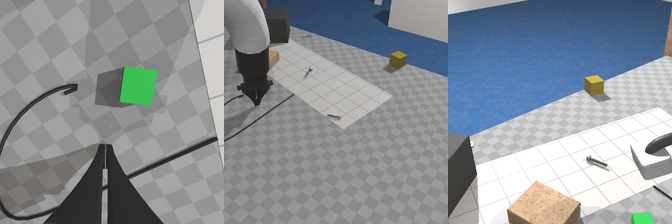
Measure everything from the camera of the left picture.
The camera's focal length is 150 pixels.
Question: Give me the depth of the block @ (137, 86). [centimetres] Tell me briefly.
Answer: Along the camera's viewing axis, the block @ (137, 86) is 12.3 centimetres out.

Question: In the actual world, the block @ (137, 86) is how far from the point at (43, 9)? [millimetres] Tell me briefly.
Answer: The segment joining the block @ (137, 86) and the point at (43, 9) has a length of 103 millimetres.

